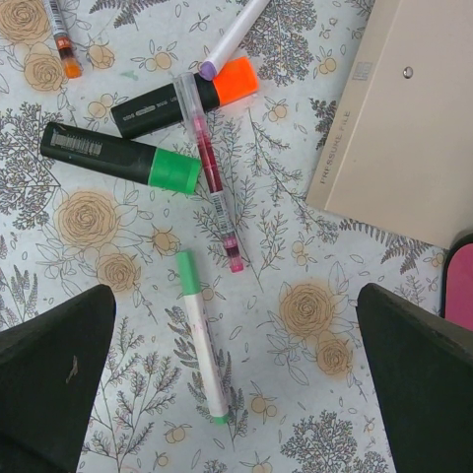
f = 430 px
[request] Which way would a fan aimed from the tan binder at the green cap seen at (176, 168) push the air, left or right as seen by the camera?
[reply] left
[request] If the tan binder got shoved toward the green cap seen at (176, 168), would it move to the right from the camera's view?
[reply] no
